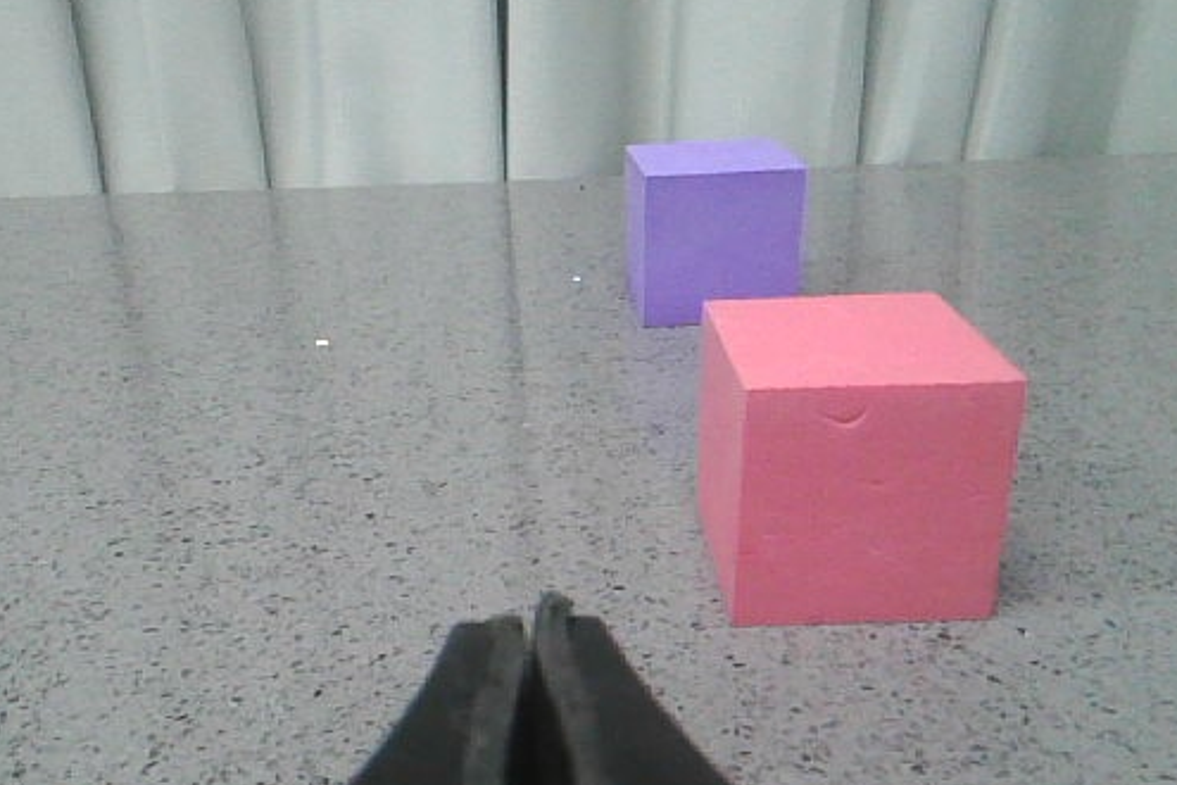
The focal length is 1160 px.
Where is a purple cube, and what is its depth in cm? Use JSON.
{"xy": [716, 205], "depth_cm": 43.6}
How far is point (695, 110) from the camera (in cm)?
69.3
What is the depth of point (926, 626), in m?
0.266
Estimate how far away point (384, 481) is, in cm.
34.4
